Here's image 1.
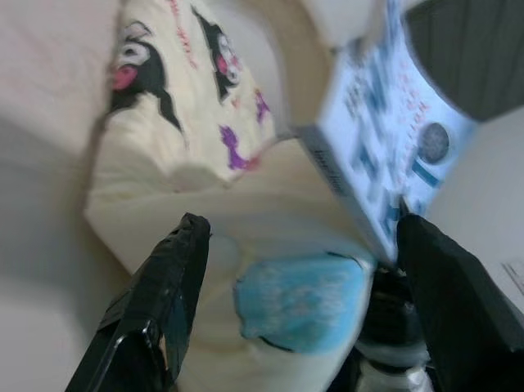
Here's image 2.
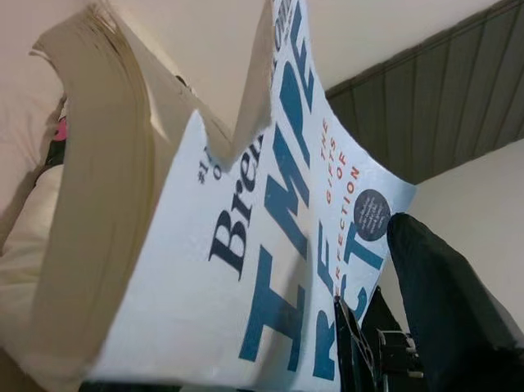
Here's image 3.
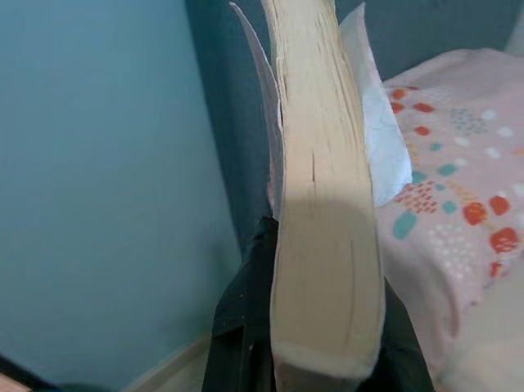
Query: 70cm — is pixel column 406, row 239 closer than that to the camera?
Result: yep
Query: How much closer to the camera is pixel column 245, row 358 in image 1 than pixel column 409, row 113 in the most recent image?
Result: 29.5cm
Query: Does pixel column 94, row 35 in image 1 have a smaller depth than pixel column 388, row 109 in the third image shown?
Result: nope
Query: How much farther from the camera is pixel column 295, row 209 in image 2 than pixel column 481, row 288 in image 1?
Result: 4.0cm
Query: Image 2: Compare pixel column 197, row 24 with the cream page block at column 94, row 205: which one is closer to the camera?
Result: the cream page block at column 94, row 205
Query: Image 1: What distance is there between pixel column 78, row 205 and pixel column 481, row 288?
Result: ~31.4cm
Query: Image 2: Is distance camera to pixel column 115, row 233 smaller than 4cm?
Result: nope
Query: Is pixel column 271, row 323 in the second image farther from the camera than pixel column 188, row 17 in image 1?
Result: nope
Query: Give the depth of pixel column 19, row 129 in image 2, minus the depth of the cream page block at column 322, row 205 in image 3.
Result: 34.1cm
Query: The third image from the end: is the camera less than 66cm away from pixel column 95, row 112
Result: yep
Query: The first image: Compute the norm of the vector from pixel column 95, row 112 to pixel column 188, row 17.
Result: ~41.3cm
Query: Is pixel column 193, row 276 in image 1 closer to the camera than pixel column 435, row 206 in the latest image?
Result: yep
